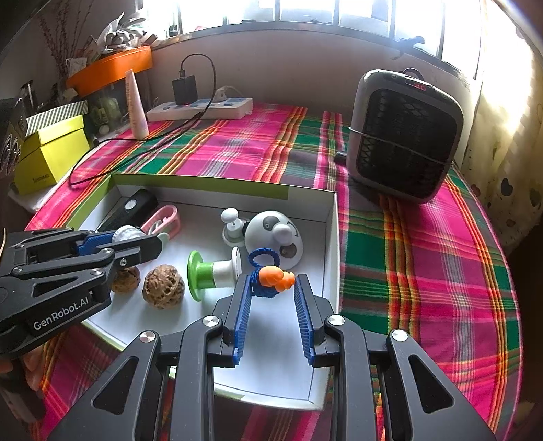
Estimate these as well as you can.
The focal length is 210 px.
### Of the plaid tablecloth seen at column 238, row 148 and the spot at pixel column 205, row 308, which one is farther from the camera?
A. the spot at pixel column 205, row 308
B. the plaid tablecloth seen at column 238, row 148
B

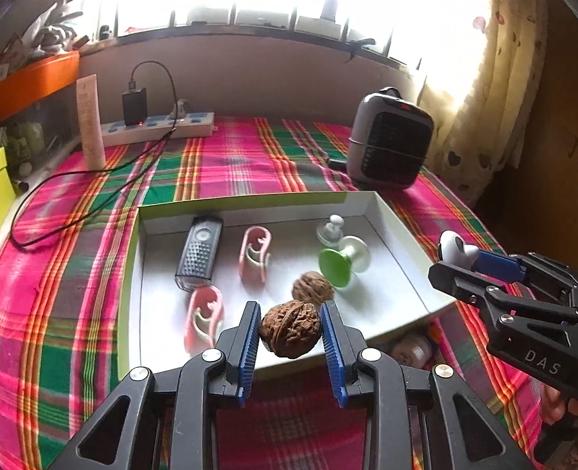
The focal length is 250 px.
### Of the shallow white box seen at column 386, row 214 and the green-and-white suction hook seen at column 344, row 260, which one is farther from the camera?
A. the green-and-white suction hook
B. the shallow white box
B

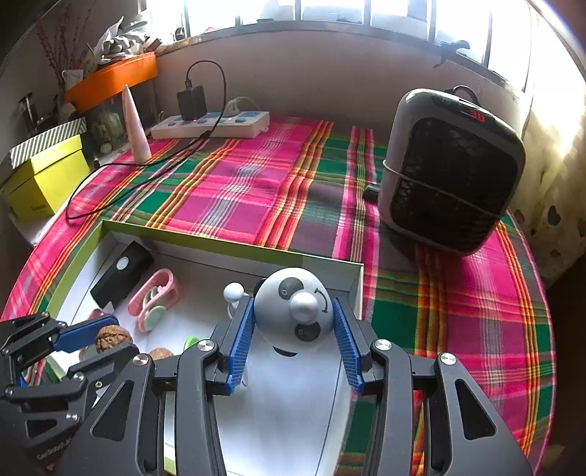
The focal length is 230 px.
### Of the white panda ball seen at column 295, row 311 and the black charger seen at column 192, row 103, which one is farther from the camera?
A. the black charger
B. the white panda ball
A

